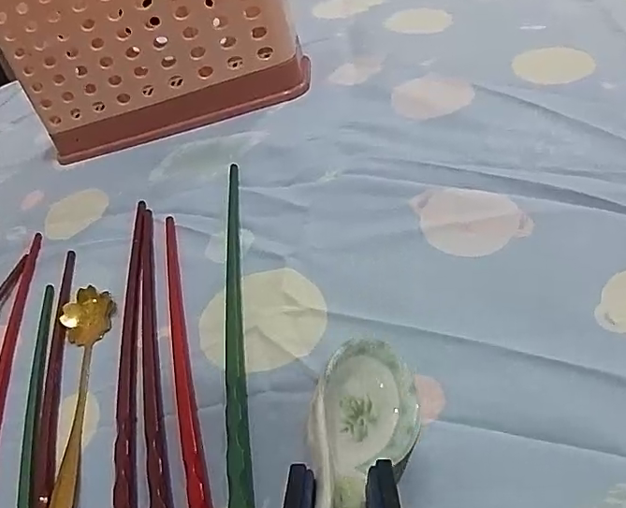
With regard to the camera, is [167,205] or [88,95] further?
[88,95]

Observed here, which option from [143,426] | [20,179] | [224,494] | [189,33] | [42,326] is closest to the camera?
[224,494]

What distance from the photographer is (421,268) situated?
8.83 inches

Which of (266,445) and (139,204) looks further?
(139,204)

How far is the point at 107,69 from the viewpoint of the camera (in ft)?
1.114

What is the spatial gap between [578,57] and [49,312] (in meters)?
0.338

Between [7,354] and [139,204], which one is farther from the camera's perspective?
[139,204]

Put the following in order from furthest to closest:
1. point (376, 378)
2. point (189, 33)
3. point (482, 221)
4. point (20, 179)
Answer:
point (20, 179), point (189, 33), point (482, 221), point (376, 378)

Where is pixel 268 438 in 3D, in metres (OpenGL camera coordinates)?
(-0.015, -0.061, -0.187)

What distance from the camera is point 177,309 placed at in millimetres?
240

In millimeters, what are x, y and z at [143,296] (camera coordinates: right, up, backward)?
(-76, -18, -254)

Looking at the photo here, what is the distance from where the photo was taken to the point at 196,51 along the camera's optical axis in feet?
1.113

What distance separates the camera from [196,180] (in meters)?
0.314

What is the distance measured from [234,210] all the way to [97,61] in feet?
0.497

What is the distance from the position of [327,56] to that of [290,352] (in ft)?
0.826

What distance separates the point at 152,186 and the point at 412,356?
0.194 m

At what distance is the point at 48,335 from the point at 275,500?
150 millimetres

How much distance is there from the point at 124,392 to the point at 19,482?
0.058 meters

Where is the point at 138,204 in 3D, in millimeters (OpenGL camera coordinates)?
(-97, 29, -312)

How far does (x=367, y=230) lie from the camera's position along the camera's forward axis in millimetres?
248

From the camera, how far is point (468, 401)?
17.8 centimetres

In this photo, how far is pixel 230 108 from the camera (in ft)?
1.184

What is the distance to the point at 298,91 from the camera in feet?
1.174
